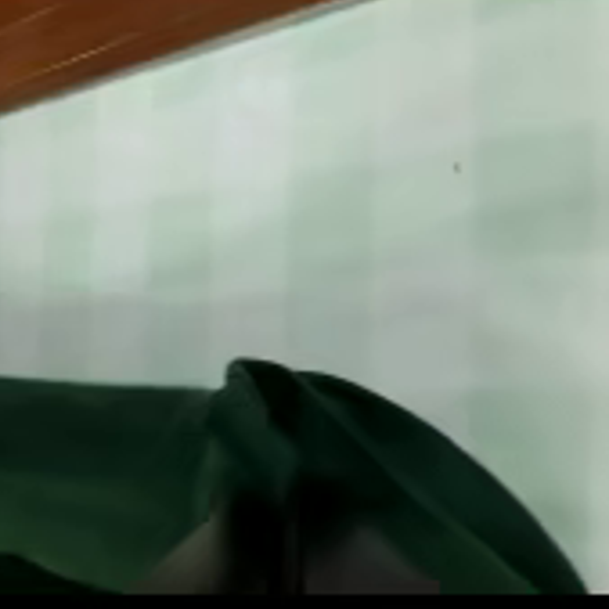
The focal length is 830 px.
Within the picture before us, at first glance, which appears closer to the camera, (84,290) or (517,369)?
(517,369)

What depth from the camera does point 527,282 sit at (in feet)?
0.884

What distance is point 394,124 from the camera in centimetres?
30.5

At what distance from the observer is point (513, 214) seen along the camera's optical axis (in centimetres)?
27.4

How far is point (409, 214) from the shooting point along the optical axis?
29.8cm

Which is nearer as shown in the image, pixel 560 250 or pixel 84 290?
pixel 560 250

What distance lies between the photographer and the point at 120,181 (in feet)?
1.292

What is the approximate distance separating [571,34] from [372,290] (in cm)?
10.6

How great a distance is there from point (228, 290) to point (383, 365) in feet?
0.270

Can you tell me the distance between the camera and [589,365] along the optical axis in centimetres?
25.5

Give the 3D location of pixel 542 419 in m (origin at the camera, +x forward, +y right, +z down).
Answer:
(0.260, 0.074, 0.036)

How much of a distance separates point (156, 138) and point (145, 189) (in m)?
0.023

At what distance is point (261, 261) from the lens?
337 mm

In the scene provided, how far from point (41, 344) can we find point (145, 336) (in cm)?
7.8

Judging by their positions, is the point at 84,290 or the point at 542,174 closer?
the point at 542,174

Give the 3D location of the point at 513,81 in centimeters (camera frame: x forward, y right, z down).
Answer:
(27.9, 6.9, -7.4)

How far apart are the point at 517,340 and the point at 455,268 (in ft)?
0.109

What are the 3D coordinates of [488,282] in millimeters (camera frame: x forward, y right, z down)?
(277, 61, -7)

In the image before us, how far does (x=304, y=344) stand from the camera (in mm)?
320

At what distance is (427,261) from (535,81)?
68 millimetres

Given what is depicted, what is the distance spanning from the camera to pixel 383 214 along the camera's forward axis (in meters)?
0.304
